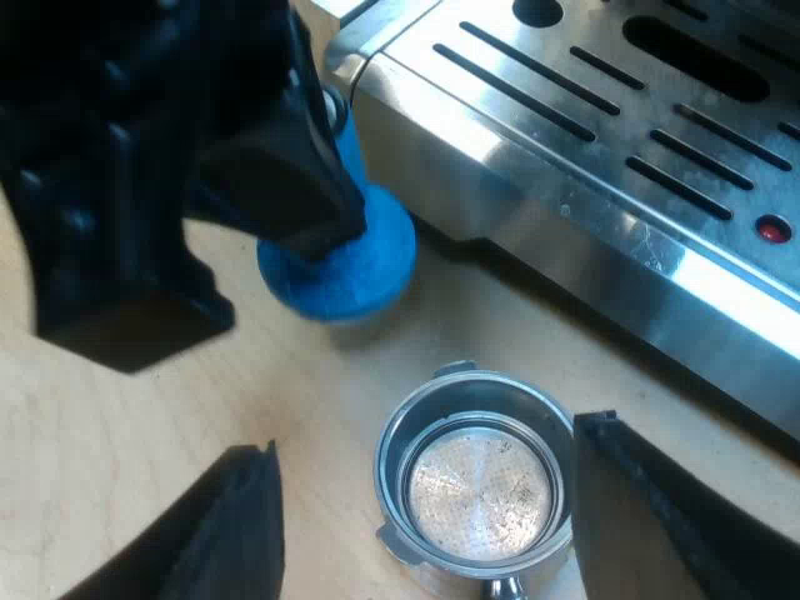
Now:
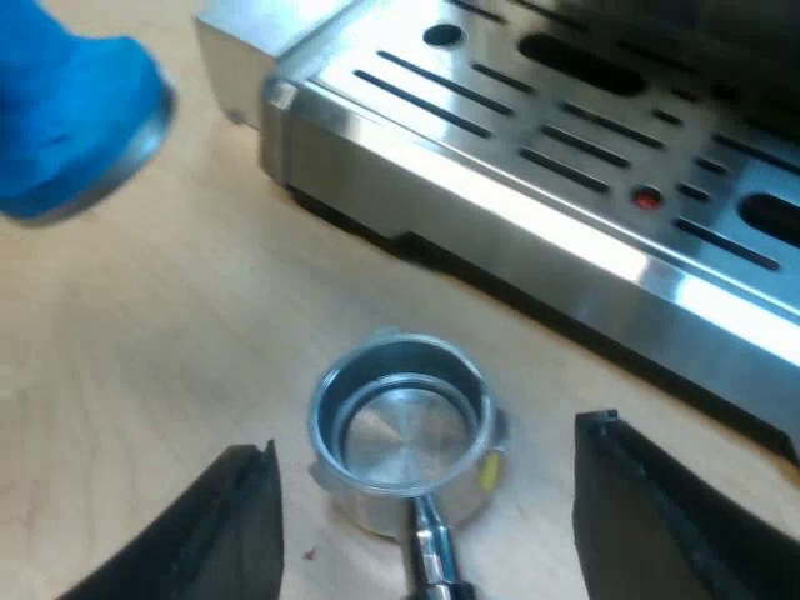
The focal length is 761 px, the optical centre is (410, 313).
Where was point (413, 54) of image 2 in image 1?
[502, 29]
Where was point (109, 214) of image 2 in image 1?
hidden
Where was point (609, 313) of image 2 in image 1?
[719, 361]
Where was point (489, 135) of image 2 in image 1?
[590, 137]
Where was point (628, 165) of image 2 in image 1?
[751, 188]
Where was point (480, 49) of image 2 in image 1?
[581, 30]
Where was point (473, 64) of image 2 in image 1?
[572, 48]
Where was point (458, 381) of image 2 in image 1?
[541, 427]
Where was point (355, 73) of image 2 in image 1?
[435, 47]
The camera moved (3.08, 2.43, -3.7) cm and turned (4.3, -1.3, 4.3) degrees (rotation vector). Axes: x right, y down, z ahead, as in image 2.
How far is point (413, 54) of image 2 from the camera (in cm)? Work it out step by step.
In image 1: (502, 29)
Lens distortion: small
Without the rotation = (502, 29) rotated by (-4.3, 1.3, -4.3) degrees = (498, 85)
Parallax in x = 498 - 413 = 85 px
Pixels from centre = 498 - 410 = 88 px
Depth = (focal length * move right - pixels from centre * move ahead) / parallax = (761 * 3.08 - 88 * (-3.7)) / 85 = (2343.88 - (-325.6)) / 85 = 2669.48 / 85 = 31.4 cm
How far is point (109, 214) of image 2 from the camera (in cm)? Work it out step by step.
In image 1: hidden, so can't triangulate
Estimated depth ≈ 34.6 cm
